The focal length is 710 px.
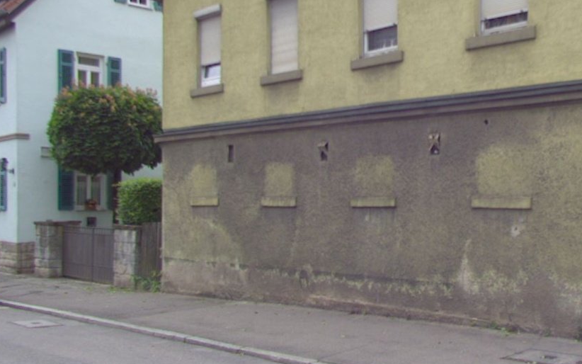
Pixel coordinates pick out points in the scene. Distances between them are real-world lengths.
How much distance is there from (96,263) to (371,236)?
31.2ft

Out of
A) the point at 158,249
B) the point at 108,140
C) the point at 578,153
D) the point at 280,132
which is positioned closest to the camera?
the point at 578,153

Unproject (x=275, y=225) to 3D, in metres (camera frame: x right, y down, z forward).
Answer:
(-0.22, 0.71, 12.07)

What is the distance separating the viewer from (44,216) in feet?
69.0

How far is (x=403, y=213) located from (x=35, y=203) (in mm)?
13945

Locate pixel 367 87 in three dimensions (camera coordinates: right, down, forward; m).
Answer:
(1.16, -1.37, 10.54)

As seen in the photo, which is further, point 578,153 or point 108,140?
point 108,140

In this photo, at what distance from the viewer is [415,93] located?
9.80m

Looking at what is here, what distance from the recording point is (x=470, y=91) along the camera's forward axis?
9040mm

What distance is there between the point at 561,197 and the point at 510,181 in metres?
0.75

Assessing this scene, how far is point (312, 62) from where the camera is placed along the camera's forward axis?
11517mm

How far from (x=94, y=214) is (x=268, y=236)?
434 inches

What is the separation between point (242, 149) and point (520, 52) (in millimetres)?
5761

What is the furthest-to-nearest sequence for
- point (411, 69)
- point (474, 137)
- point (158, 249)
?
1. point (158, 249)
2. point (411, 69)
3. point (474, 137)

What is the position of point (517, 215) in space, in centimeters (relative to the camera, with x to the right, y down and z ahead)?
(282, 40, 846)

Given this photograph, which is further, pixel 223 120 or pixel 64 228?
pixel 64 228

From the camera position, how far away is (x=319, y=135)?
11.3 meters

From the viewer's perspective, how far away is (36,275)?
1951 cm

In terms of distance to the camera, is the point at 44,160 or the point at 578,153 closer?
the point at 578,153

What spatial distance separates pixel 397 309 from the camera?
32.6ft

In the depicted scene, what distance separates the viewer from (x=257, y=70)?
41.3ft

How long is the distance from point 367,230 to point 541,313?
306cm

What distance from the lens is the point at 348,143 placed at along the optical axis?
1074 cm
